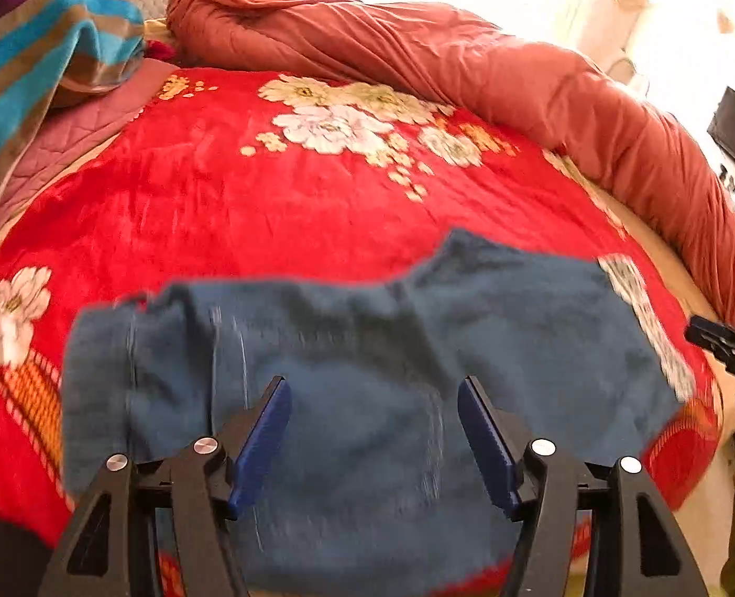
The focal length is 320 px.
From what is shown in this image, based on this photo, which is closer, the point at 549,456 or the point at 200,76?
the point at 549,456

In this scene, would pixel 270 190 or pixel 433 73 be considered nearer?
pixel 270 190

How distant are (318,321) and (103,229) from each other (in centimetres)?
20.7

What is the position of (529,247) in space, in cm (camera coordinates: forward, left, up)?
(31.6, -17.5, 5.6)

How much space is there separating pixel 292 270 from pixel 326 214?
0.07 metres

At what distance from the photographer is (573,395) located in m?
0.18

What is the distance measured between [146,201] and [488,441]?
0.30 m

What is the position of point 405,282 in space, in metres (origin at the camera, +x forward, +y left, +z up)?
(0.207, -0.024, 0.011)

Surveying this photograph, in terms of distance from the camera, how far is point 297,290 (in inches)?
6.95

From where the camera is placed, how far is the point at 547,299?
9.42 inches

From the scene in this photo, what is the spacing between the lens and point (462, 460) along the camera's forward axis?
0.490 ft

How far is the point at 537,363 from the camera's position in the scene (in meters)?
0.20

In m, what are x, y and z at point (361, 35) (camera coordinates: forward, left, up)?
(0.481, 0.015, 0.519)

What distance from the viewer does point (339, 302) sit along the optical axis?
7.29 inches

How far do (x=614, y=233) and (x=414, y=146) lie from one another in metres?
0.36

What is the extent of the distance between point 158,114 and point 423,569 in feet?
1.88

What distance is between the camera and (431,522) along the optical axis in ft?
0.39

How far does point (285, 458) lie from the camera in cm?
11.6

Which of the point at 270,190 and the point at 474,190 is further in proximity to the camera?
the point at 474,190

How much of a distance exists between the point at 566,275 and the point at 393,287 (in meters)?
0.20

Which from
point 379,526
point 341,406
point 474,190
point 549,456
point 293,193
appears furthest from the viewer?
point 474,190

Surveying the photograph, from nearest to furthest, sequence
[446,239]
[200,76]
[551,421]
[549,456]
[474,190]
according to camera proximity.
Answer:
[549,456] → [551,421] → [446,239] → [474,190] → [200,76]

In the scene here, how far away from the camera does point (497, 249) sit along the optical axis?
0.26 meters
